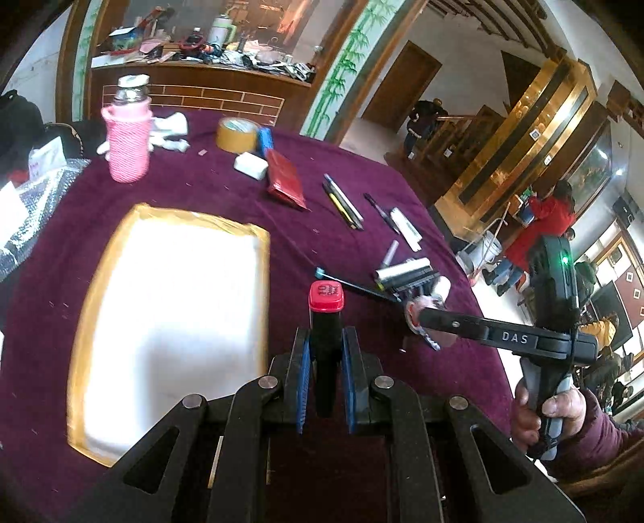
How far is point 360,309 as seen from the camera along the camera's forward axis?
14.30 inches

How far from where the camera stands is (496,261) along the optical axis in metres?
2.355

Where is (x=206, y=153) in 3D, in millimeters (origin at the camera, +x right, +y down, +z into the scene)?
(-245, -249, 435)

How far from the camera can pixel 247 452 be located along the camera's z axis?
4.7 cm

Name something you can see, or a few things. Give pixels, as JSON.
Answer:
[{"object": "red cap", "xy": [326, 297]}]

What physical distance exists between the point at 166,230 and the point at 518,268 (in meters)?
3.075

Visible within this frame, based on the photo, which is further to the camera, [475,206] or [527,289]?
[527,289]

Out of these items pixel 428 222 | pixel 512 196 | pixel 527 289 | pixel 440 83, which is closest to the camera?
pixel 428 222

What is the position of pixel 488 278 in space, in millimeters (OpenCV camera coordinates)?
(1954, 75, 2444)

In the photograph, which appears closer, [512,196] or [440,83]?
[512,196]

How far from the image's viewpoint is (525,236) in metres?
1.911

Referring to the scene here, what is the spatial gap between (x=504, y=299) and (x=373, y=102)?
160.85 inches

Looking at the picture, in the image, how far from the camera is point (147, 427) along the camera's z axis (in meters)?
0.156

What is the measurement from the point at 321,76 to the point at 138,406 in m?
1.328

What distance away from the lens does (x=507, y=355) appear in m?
1.567

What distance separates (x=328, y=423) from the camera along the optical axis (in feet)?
0.796

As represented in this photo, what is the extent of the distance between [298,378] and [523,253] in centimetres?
284.9

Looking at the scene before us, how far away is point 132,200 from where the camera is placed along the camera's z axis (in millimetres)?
294
